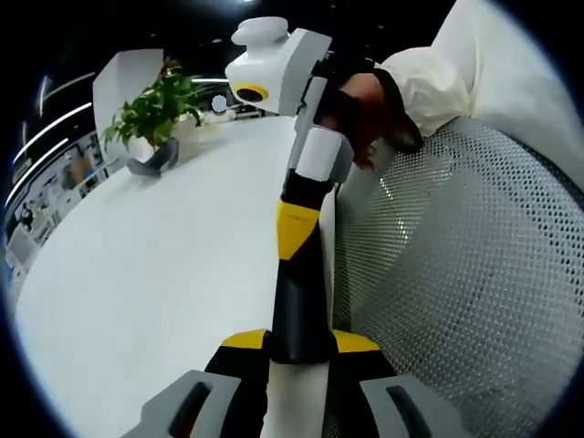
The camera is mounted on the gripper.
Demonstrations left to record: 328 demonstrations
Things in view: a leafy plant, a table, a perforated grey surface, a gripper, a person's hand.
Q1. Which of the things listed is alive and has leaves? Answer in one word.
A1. Plant

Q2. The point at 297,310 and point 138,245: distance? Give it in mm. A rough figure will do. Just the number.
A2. 238

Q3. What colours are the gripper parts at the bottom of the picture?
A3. Black, yellow and grey

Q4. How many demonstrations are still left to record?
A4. 328 demonstrations

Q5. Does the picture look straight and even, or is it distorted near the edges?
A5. It has a strong wide-angle distortion, with curved lines and dark corners.

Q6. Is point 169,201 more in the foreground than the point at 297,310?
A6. no

